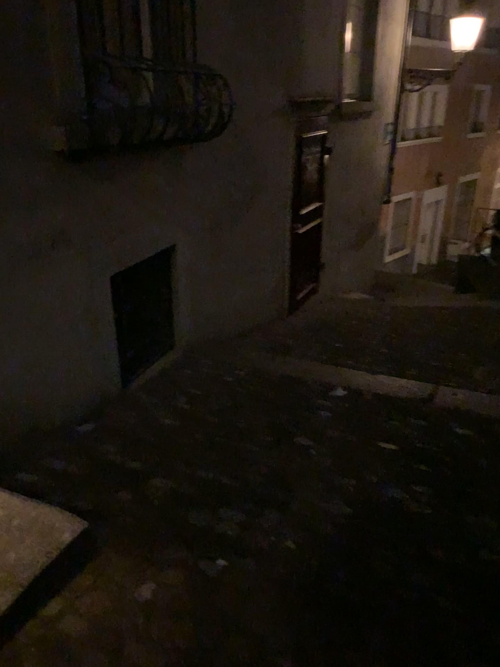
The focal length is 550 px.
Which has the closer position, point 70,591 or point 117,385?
point 70,591

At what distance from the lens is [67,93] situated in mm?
2389

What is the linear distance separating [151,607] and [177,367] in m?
2.16

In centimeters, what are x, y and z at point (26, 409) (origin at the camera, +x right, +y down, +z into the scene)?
(-99, 37, 245)

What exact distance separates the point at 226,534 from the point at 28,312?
4.10 ft

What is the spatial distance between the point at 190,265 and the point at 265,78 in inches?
71.8

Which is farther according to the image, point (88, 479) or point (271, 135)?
point (271, 135)

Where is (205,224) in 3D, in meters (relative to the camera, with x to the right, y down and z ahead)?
(-0.32, -0.75, 4.03)

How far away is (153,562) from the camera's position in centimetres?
179

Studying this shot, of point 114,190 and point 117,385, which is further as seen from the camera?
point 117,385

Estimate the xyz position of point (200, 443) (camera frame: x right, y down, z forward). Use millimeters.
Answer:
(-231, 557, 2635)

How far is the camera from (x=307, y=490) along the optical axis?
2.29 metres

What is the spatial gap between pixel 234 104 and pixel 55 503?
124 inches

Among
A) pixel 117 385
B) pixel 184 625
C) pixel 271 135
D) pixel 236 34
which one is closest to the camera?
pixel 184 625

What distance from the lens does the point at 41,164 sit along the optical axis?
7.58ft

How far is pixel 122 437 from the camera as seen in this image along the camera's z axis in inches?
103

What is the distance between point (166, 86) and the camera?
275cm

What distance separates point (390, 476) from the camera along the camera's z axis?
7.97 feet

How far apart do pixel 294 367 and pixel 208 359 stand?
1.97 ft

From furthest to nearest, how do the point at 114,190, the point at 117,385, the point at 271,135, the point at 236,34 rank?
the point at 271,135
the point at 236,34
the point at 117,385
the point at 114,190

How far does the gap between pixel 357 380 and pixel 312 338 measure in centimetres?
106

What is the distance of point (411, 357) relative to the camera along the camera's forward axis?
4371 millimetres

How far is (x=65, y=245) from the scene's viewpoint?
256 cm
